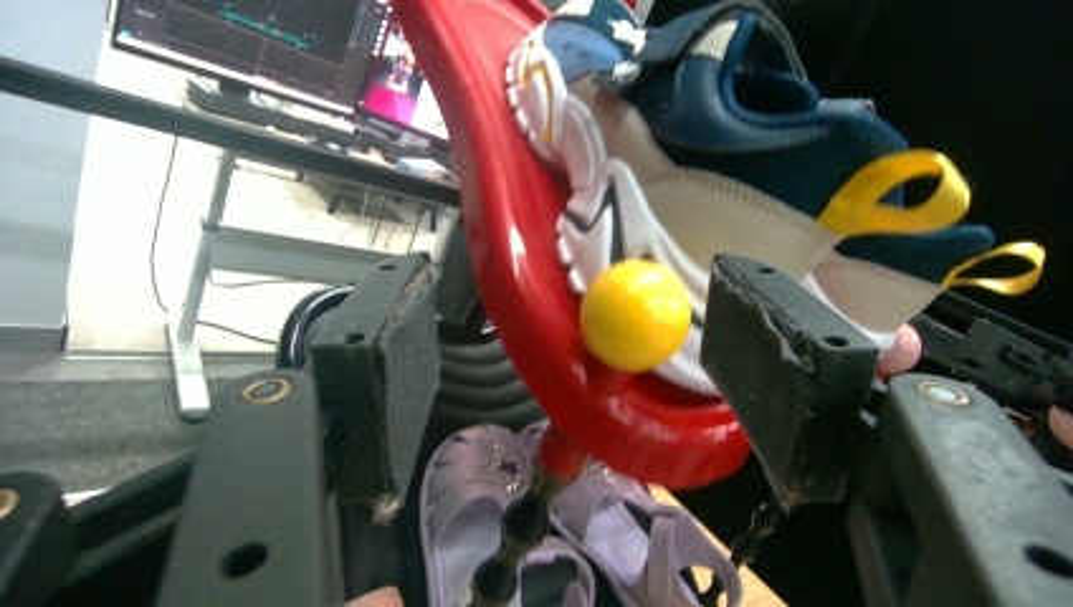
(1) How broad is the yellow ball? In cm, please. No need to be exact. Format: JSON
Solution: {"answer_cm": 3}
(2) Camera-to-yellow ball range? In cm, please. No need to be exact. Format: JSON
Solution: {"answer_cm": 15}
